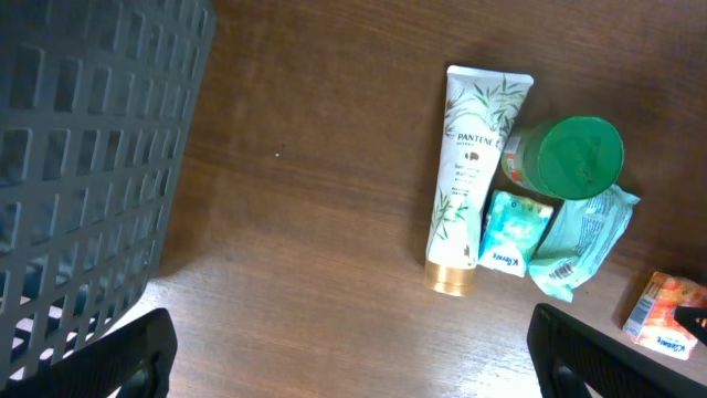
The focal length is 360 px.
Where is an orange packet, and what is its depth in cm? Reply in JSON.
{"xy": [654, 331], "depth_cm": 35.4}
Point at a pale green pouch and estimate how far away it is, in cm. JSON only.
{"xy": [590, 224], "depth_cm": 32.9}
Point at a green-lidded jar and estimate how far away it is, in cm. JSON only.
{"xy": [563, 155], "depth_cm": 27.4}
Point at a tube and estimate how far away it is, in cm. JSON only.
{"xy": [487, 93], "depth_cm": 32.6}
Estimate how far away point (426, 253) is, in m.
0.348
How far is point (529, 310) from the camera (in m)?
0.382
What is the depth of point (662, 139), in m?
0.348
